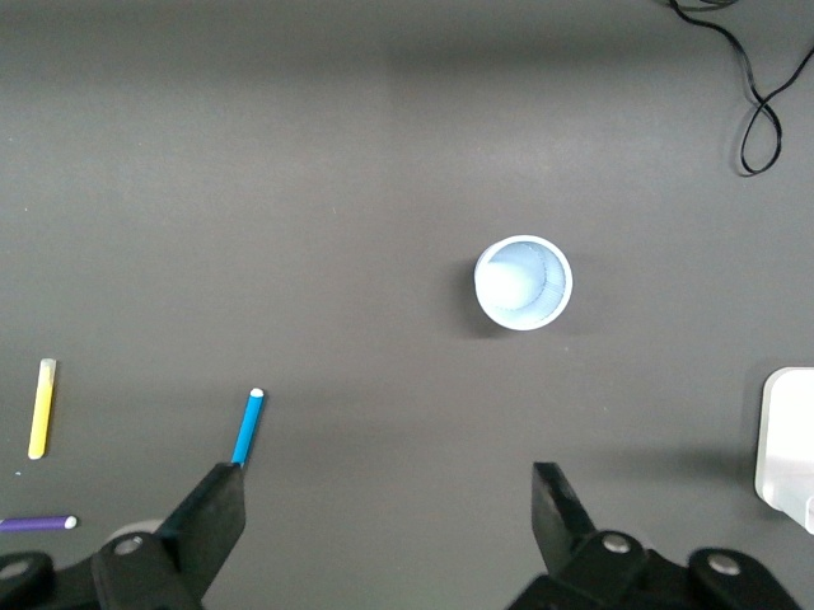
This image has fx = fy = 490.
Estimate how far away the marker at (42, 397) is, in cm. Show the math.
True span: about 13.4 cm
Edges: (35, 459), (48, 358)
Span in the image = sqrt((48 - 35)^2 + (459 - 358)^2) = 102 px
Depth = focal length * true span / span in the image = 490 * 13.4 / 102 = 64.4 cm
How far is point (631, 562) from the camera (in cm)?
9.8
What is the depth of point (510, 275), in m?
0.553
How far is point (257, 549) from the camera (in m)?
0.629
